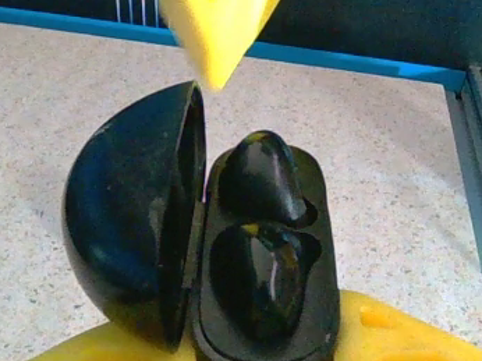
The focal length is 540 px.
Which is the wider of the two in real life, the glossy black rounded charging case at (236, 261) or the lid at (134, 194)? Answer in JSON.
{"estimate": "glossy black rounded charging case"}
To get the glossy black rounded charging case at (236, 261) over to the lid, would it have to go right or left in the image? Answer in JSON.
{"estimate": "left"}
